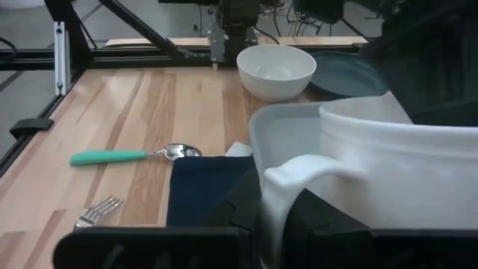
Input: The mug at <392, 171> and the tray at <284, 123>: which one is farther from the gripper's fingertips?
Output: tray
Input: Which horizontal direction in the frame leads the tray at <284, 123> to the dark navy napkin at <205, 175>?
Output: left
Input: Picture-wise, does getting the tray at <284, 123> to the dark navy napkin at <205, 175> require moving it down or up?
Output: down
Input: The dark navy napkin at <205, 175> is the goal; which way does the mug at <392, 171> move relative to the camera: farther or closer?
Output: farther
